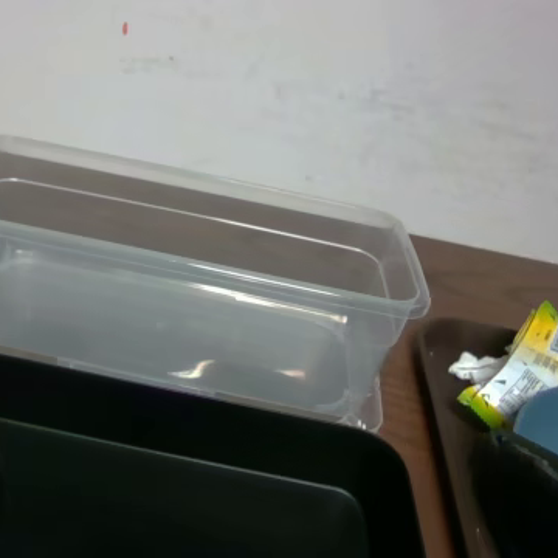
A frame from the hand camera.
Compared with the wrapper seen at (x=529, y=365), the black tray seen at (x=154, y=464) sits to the left in the photo.
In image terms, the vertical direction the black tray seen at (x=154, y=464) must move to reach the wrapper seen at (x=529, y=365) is up.
